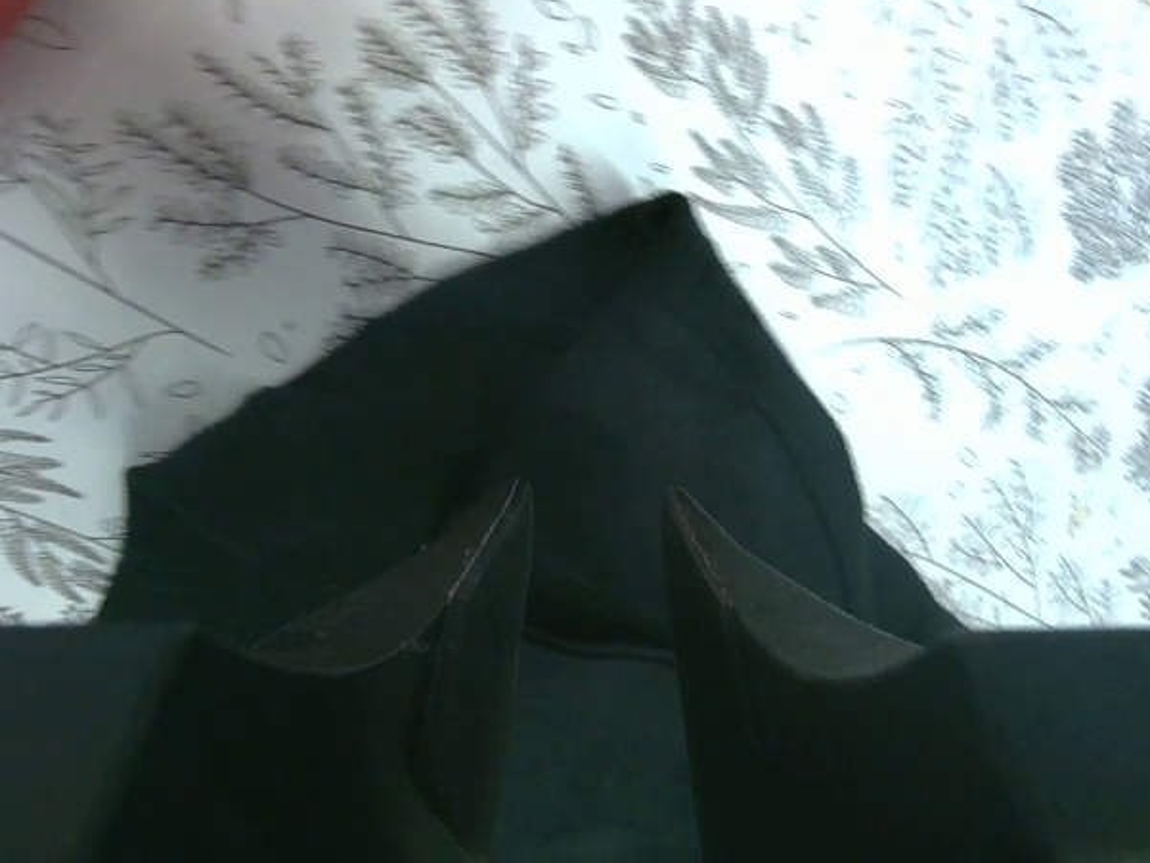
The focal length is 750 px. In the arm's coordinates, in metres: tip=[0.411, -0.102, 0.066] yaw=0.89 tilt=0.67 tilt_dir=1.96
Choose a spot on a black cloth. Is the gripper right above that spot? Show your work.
Black cloth: pixel (597, 366)
Going straight down, the gripper lands at: (556, 462)
Offset right in the picture ≈ 0.011 m
Offset up in the picture ≈ 0.021 m
Picture right, in the arm's axes = (cos(yaw), sin(yaw)) = (cos(0.89), sin(0.89)) = (0.629, 0.777)
Picture up, in the arm's axes = (-sin(yaw), cos(yaw)) = (-0.777, 0.629)
Move = offset right * picture right + offset up * picture up = 0.011 * (0.629, 0.777) + 0.021 * (-0.777, 0.629) = (-0.009, 0.022) m
Goal = tip + move = (0.411, -0.102) + (-0.009, 0.022) = (0.402, -0.080) m
Distance to move = sqrt((-0.009)^2 + 0.022^2) = 0.024 m
Lined up (within 0.02 m)? 0.024 >= 0.02, so no
